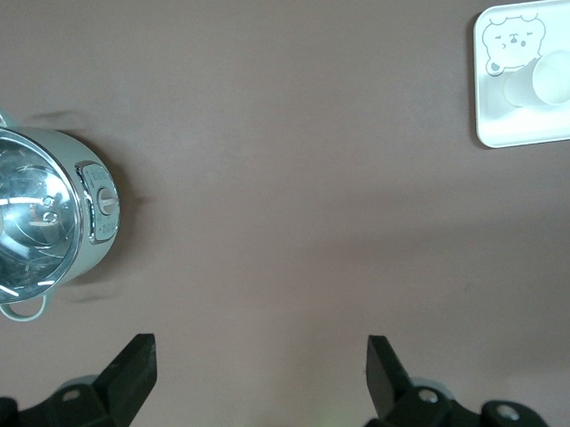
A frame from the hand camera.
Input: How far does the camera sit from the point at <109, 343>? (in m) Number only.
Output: 0.646
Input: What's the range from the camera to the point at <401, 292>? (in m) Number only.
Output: 0.645
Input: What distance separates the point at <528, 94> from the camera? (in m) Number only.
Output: 0.581
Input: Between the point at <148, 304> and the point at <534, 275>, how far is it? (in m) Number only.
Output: 0.699
